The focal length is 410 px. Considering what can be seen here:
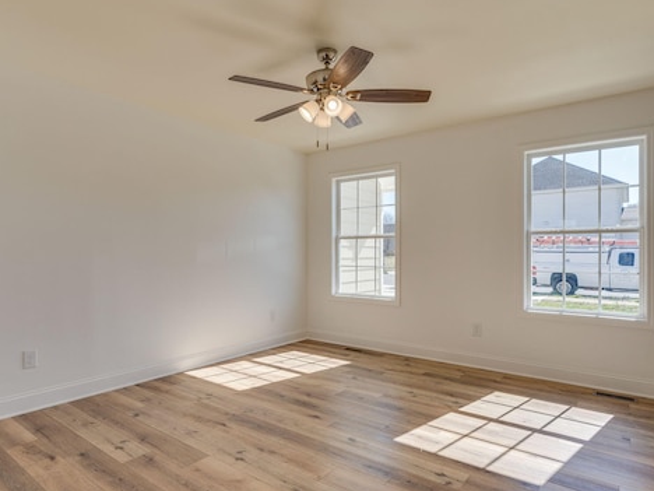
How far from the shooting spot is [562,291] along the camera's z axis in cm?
400

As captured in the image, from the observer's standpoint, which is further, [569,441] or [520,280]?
[520,280]

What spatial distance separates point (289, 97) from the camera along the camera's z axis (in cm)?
354

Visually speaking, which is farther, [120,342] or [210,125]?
[210,125]

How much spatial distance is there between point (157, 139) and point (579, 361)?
4.36m

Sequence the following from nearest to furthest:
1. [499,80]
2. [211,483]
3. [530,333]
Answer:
[211,483]
[499,80]
[530,333]

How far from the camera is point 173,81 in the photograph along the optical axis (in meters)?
3.20

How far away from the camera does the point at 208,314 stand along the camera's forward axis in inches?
170

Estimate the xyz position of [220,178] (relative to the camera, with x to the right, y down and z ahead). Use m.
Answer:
(-1.17, -0.72, 4.45)

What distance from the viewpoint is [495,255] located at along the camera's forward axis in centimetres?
425

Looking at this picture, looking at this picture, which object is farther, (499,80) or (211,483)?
(499,80)

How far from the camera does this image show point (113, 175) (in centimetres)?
349

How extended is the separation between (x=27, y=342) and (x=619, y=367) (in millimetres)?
4781

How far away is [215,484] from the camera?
209cm

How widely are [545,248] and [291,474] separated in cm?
319

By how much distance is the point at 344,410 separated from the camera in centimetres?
312

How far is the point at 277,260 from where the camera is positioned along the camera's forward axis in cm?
519

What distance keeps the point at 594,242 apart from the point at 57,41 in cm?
446

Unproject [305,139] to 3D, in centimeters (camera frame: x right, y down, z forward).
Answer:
(-27, -125, 493)

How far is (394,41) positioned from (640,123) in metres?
2.35

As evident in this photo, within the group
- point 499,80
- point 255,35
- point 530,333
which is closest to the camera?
point 255,35

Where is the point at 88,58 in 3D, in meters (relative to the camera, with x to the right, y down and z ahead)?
(-1.64, -1.28, 2.79)

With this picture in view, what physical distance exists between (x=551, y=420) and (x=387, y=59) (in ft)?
9.12
